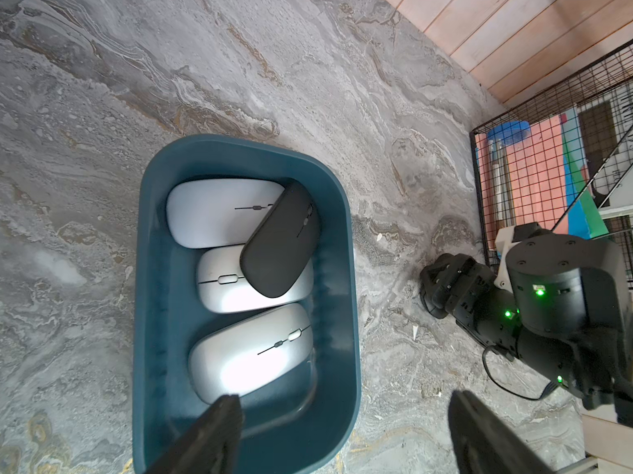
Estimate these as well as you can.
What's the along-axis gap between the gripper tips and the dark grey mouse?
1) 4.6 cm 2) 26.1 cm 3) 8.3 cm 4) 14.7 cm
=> 4)
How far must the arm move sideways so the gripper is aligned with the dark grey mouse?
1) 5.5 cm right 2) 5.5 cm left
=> 2)
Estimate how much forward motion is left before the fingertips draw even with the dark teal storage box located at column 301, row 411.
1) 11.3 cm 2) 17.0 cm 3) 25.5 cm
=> 1)
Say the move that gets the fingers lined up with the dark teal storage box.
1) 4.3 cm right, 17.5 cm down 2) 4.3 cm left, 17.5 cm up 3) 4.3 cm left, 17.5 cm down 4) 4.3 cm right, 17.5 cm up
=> 3)
